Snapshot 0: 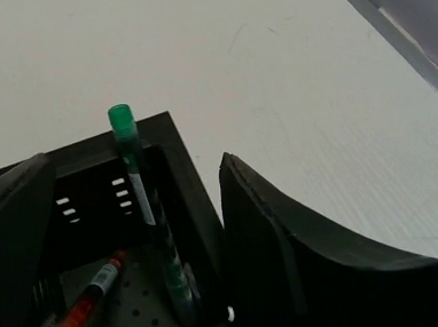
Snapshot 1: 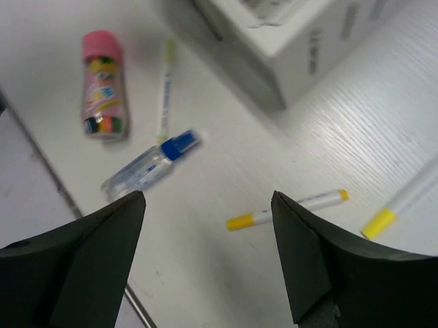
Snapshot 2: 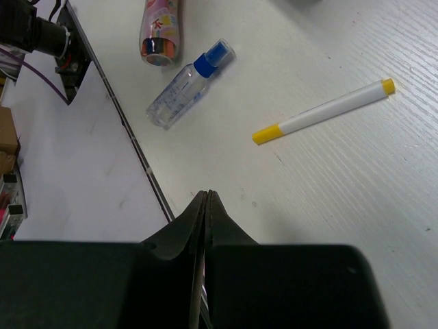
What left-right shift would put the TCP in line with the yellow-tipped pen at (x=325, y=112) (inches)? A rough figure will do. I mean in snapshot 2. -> 4 in right
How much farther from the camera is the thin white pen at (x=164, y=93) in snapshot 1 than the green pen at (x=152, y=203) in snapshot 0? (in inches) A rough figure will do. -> 5 in
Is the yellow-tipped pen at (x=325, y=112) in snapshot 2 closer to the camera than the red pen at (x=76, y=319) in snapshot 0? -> no
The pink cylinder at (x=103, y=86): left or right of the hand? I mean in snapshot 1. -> left
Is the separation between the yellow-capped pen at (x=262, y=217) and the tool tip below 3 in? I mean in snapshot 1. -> no
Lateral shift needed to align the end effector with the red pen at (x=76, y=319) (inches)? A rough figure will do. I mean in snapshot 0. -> 1 in left
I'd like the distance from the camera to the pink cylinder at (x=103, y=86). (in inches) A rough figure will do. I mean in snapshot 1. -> 12 in
